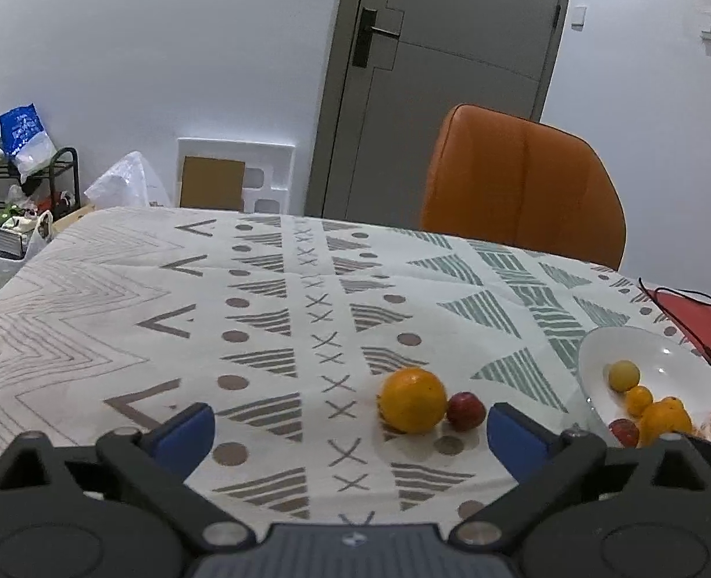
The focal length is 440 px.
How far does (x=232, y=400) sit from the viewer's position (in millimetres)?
237

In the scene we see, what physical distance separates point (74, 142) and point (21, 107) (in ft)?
0.98

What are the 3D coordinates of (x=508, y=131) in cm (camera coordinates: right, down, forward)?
(29.6, -30.6, 76.2)

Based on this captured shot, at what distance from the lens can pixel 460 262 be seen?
467mm

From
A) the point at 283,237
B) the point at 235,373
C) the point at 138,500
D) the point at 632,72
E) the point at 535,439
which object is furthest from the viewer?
the point at 632,72

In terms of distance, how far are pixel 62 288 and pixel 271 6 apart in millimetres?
1469

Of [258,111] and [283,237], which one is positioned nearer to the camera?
[283,237]

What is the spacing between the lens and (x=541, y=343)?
13.94 inches

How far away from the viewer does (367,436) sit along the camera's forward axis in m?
0.24

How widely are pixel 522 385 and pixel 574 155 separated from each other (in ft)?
2.27

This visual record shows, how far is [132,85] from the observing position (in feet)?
4.59

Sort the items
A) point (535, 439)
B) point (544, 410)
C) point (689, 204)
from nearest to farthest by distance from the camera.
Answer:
point (535, 439)
point (544, 410)
point (689, 204)

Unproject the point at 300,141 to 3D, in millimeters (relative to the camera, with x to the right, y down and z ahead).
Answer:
(-214, -576, 1614)

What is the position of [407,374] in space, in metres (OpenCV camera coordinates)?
(0.030, 0.050, 0.247)

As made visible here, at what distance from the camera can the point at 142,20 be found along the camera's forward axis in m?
1.27

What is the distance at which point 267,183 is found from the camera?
1.66 meters

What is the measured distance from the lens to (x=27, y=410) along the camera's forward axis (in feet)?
0.63

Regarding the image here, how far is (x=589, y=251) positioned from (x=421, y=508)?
775 mm

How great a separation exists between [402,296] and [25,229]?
1520 millimetres

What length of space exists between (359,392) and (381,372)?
27mm

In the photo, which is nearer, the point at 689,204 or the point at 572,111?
the point at 689,204

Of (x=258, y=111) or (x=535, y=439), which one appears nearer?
(x=535, y=439)

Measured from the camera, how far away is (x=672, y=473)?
2.83 inches
